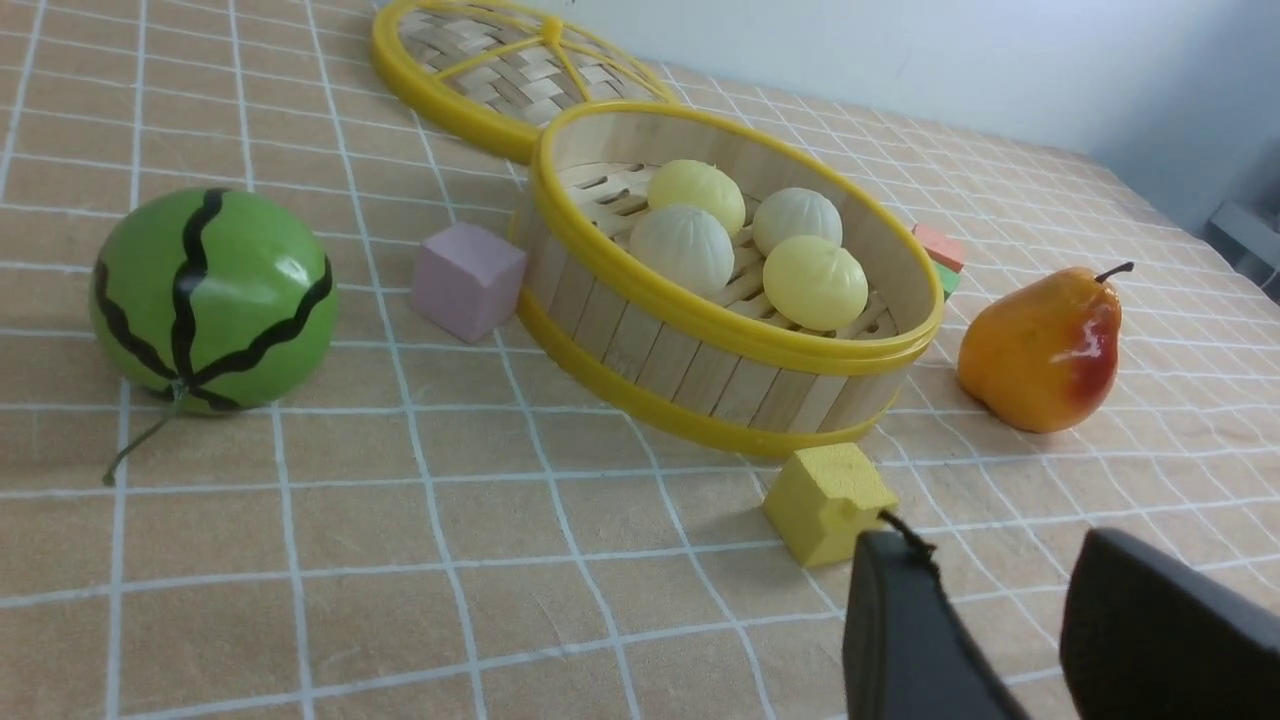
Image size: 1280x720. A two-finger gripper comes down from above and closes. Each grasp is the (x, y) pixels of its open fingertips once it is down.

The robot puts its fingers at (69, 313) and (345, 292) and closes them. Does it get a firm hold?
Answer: Yes

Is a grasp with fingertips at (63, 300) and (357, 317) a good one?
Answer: Yes

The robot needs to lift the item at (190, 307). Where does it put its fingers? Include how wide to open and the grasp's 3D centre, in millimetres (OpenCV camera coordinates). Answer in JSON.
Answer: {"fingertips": [[59, 286], [362, 320]], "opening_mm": 90, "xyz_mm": [-140, -22, 299]}

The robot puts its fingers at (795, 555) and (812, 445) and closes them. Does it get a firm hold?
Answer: No

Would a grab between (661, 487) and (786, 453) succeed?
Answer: No

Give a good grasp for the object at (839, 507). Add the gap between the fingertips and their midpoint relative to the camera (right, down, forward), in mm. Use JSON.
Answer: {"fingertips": [[747, 481], [892, 550]], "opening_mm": 67, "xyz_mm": [74, 61, 381]}

